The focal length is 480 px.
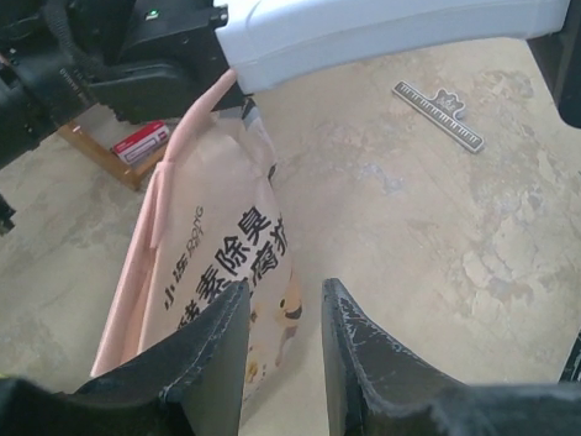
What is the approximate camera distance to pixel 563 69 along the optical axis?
254mm

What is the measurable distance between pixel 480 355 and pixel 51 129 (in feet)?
1.372

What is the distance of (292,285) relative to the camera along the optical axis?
0.391 meters

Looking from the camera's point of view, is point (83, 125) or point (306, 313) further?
point (83, 125)

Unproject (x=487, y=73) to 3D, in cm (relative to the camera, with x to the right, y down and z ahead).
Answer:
(28.6, -20.9, 67.5)

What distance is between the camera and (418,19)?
0.245m

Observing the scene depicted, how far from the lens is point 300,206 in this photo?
570mm

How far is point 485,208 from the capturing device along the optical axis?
0.553 m

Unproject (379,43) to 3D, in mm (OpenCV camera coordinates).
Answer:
(49, -95, 257)

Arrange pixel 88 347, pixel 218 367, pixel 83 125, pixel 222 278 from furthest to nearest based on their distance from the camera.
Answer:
1. pixel 83 125
2. pixel 88 347
3. pixel 222 278
4. pixel 218 367

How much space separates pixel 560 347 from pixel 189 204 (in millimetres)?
399

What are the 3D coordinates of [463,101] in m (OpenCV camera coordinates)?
(0.238, -0.160, 0.647)

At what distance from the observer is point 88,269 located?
54.3 cm

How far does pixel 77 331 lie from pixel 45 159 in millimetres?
253

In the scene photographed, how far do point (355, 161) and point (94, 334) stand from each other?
0.357m

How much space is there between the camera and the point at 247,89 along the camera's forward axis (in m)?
0.276

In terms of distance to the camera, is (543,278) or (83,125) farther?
(83,125)

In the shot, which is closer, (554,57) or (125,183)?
(554,57)

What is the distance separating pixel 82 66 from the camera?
0.856 ft

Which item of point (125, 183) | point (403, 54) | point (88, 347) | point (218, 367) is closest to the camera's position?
point (218, 367)

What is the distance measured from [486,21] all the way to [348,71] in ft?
1.516

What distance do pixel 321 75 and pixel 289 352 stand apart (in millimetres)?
402

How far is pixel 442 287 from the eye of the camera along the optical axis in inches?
19.89
